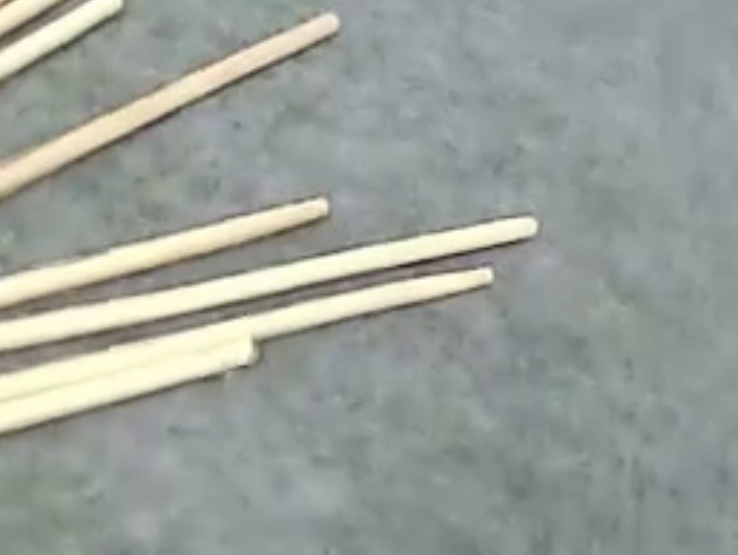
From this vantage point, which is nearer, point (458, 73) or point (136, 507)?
point (136, 507)

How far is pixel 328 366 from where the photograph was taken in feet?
0.916

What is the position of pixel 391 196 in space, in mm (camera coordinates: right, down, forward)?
(5, -19, 314)

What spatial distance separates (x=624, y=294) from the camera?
320 mm

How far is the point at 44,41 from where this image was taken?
307 millimetres

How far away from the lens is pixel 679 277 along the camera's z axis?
32.9cm

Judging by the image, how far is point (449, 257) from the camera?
0.310 m

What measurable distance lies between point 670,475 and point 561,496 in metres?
0.028

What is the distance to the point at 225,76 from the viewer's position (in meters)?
0.317

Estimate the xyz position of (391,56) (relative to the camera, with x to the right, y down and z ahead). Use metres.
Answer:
(0.006, -0.057, 0.343)

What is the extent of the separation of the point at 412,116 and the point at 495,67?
3.5cm

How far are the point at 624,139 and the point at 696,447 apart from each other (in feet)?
0.301

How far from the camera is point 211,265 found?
28.4cm

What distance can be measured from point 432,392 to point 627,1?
0.161 meters

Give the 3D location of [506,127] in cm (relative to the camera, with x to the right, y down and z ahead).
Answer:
(3.5, -3.8, 34.2)

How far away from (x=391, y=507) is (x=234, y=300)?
5.6 cm

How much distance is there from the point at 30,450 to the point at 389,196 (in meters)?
0.111

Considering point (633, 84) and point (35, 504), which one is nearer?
point (35, 504)

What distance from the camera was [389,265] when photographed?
30.0 centimetres

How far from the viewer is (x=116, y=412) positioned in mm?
257
